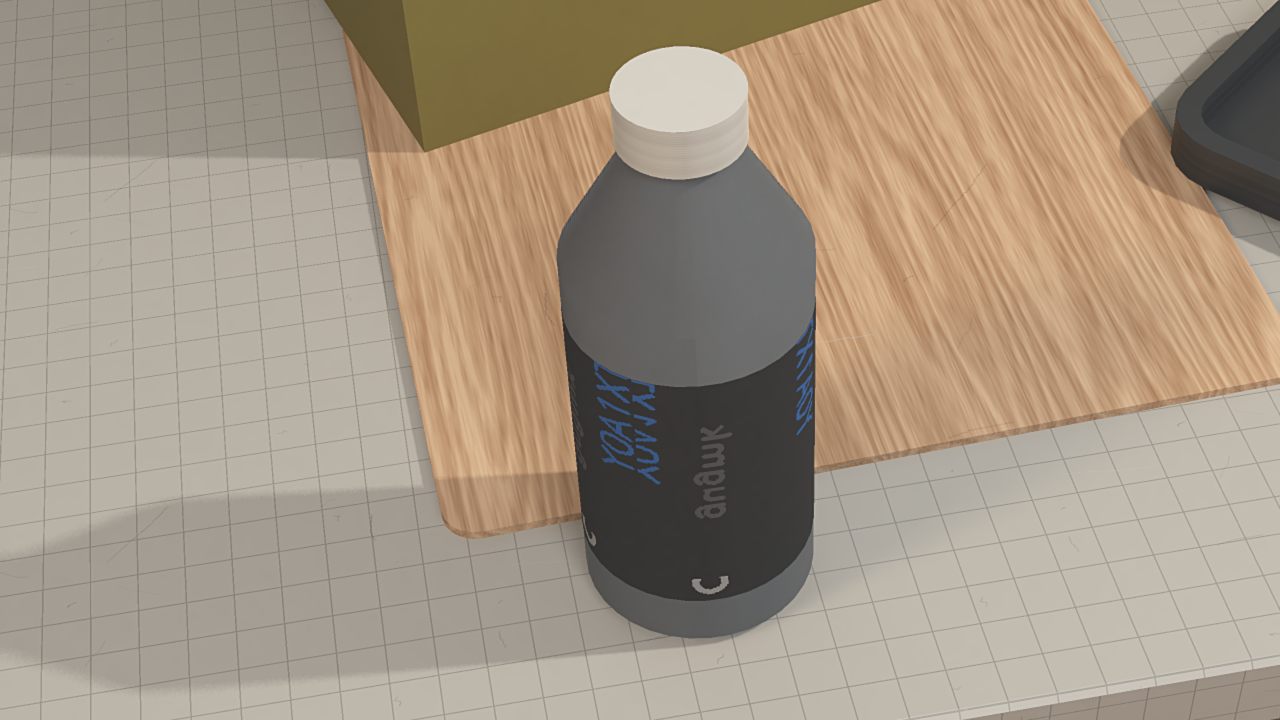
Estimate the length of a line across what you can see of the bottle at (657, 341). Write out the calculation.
Real size: about 5.8 cm
Edges: (564, 341), (815, 341)
Size in the image = 815 - 564 = 251 px
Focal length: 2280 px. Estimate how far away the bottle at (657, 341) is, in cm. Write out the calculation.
Depth = focal length * real size / size in the image = 2280 * 5.8 / 251 = 52.7 cm
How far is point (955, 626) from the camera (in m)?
0.58
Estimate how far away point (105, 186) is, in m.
0.72
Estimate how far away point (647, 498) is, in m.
0.54
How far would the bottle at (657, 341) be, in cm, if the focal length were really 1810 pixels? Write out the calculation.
Depth = focal length * real size / size in the image = 1810 * 5.8 / 251 = 41.8 cm
